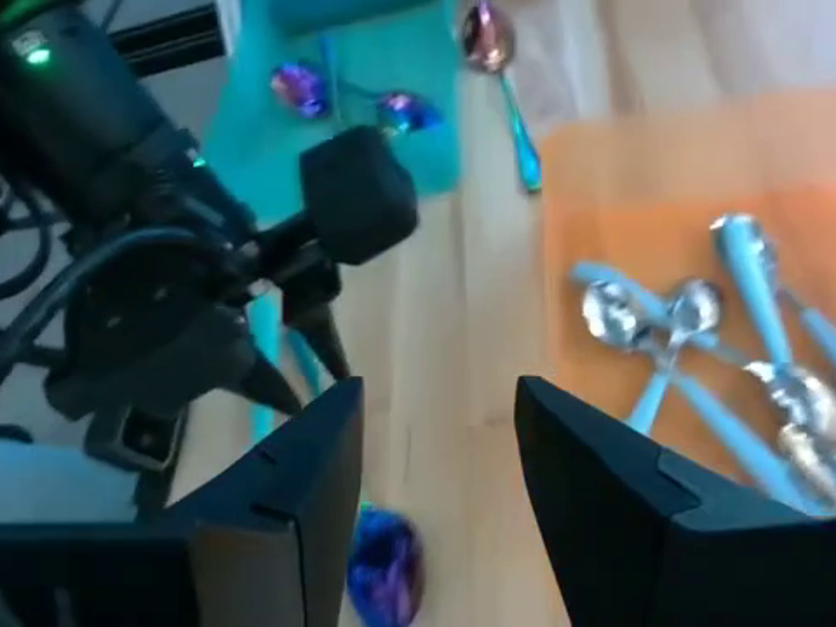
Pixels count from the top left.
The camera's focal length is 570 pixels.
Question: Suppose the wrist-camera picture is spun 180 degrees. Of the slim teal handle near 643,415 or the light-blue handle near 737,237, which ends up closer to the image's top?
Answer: The slim teal handle.

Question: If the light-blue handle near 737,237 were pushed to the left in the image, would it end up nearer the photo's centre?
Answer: Yes.

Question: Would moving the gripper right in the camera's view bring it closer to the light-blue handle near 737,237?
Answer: Yes.

